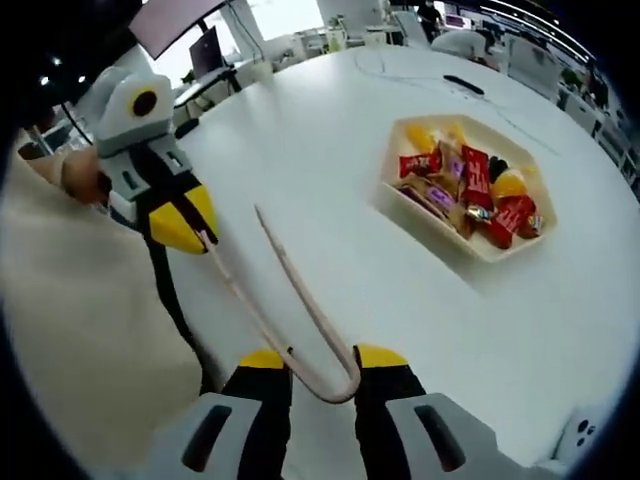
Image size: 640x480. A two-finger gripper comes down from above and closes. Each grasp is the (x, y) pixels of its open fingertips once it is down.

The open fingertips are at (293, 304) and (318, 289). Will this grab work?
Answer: Yes

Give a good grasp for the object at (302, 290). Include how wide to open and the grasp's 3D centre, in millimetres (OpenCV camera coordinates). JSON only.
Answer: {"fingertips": [[286, 297], [315, 277]], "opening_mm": 30, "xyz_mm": [-19, 33, 174]}

